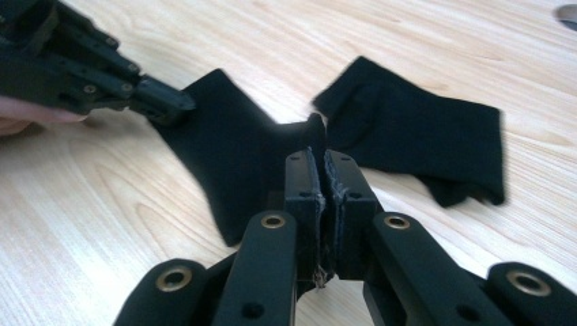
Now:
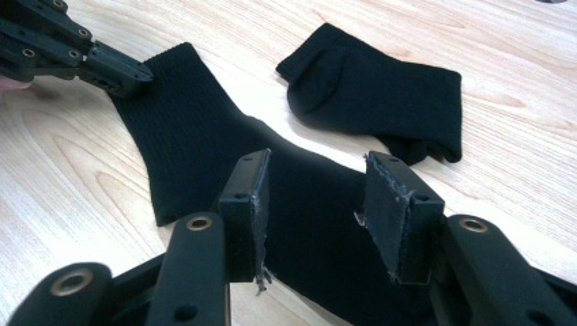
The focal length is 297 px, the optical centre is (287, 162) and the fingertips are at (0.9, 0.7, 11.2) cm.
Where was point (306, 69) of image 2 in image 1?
[343, 104]
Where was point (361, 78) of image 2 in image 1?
[398, 114]
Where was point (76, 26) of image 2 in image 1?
[126, 61]
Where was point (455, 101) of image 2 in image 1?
[495, 138]
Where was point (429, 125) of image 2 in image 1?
[471, 166]
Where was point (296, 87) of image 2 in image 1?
[332, 122]
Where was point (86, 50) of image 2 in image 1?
[135, 83]
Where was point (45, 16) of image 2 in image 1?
[102, 54]
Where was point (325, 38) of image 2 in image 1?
[361, 72]
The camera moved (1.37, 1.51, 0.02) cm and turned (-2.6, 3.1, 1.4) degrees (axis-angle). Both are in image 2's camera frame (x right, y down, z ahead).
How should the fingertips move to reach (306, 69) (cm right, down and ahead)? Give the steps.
Same point in image 1: (343, 104)
Lens distortion: small
With the camera's turn undone = (343, 104) rotated by (2.6, -3.1, -1.4) degrees = (325, 89)
Shift in y = 89 - 69 = 20 px
Pixels from centre = 89 - 162 = -73 px
Depth = (focal length * move down - pixels from centre * move ahead) / shift = (297 * 1.51 - (-73) * 0.02) / 20 = (448.47 - (-1.46)) / 20 = 449.93 / 20 = 22.5 cm
Right of the camera = (x - centre x) * depth / focal length = (306 - 287) * 22.5 / 297 = 1.4 cm
Down from the camera = (y - centre y) * depth / focal length = (69 - 162) * 22.5 / 297 = -7.0 cm
Offset = (right, down, depth) - fingertips = (1.4, -7.0, 22.5) - (0.9, 0.7, 11.2) = (0.5, -7.7, 11.3) cm
Between the fingers? no
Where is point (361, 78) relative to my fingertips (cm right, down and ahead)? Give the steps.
Same point in image 1: (398, 114)
Lens distortion: small
With the camera's turn undone = (398, 114) rotated by (2.6, -3.1, -1.4) degrees = (380, 99)
Shift in y = 99 - 78 = 21 px
Pixels from centre = 99 - 162 = -63 px
Depth = (focal length * move down - pixels from centre * move ahead) / shift = (297 * 1.51 - (-63) * 0.02) / 21 = (448.47 - (-1.26)) / 21 = 449.73 / 21 = 21.4 cm
Right of the camera = (x - centre x) * depth / focal length = (361 - 287) * 21.4 / 297 = 5.3 cm
Down from the camera = (y - centre y) * depth / focal length = (78 - 162) * 21.4 / 297 = -6.1 cm
Offset = (right, down, depth) - fingertips = (5.3, -6.1, 21.4) - (0.9, 0.7, 11.2) = (4.4, -6.8, 10.2) cm
Between the fingers? no
